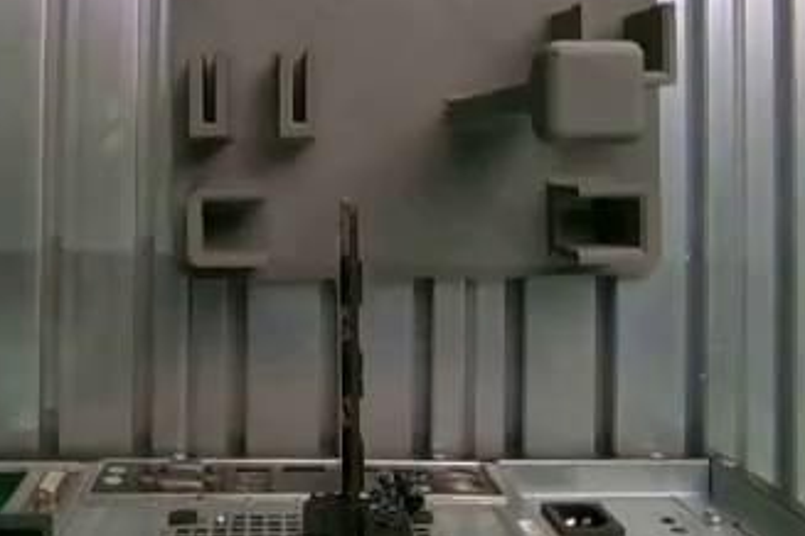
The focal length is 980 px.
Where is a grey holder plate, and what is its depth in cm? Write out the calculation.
Location: (424, 33)
Endpoints: (173, 25), (673, 25)
Size in the image = 673 − 173 = 500 px
Actual size ≈ 20.2 cm
Distance = focal length × actual size ÷ size in the image = 980 × 20.2 ÷ 500 = 39.6 cm
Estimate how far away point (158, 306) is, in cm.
41.4
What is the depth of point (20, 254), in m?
0.412
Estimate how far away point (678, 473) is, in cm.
41.0
